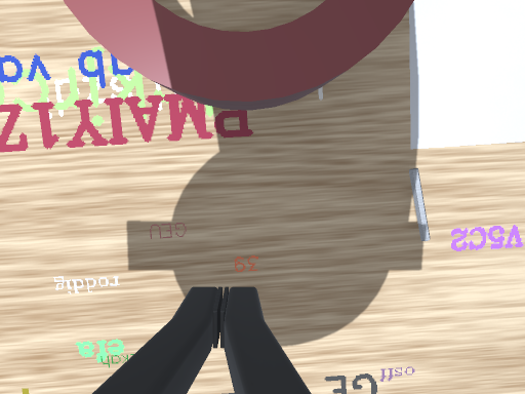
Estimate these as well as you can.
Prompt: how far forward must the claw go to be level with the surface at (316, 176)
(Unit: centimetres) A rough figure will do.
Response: About 4 centimetres along the axis.

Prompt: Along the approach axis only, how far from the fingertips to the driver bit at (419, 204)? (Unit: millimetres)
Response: It's 33 millimetres.

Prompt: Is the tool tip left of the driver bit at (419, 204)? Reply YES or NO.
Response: YES.

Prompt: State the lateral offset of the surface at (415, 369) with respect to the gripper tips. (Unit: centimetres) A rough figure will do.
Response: Close to 8 centimetres right.

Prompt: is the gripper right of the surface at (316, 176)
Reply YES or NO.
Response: NO.

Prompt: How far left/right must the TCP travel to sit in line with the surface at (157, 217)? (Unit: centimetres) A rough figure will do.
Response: 3 centimetres left or so.

